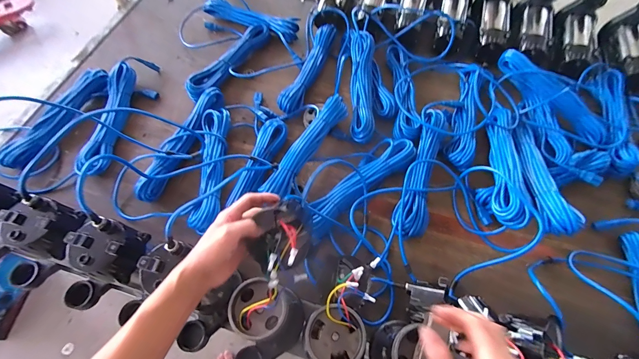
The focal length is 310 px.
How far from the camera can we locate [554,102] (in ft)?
2.716

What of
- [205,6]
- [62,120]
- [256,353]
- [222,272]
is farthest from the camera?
[205,6]

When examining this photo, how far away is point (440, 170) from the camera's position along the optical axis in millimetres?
851

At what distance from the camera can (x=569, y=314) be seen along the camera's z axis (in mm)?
664

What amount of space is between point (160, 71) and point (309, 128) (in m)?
0.546

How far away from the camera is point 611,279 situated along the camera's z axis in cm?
68.1

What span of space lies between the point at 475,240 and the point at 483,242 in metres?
0.018

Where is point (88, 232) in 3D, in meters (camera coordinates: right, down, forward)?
(-0.359, 0.082, 0.479)

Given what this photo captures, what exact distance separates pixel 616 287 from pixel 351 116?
28.13 inches

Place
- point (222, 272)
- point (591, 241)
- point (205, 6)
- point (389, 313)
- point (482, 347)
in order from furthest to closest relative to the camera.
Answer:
point (205, 6), point (591, 241), point (389, 313), point (222, 272), point (482, 347)

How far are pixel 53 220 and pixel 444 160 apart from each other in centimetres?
81.5

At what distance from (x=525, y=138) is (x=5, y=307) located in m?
2.051

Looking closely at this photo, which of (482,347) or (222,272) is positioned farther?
(222,272)

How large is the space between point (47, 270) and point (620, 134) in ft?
4.611

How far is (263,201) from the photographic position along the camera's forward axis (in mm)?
475

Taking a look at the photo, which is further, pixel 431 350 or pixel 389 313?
pixel 389 313

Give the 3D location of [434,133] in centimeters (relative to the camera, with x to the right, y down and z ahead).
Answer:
(29.5, -11.9, 79.1)

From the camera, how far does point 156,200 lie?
0.784 meters

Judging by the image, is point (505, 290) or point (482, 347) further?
point (505, 290)

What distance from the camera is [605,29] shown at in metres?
0.995

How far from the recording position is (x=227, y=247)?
15.73 inches

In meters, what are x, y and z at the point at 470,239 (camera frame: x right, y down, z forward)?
(0.355, 0.140, 0.724)

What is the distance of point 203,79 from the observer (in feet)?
2.947
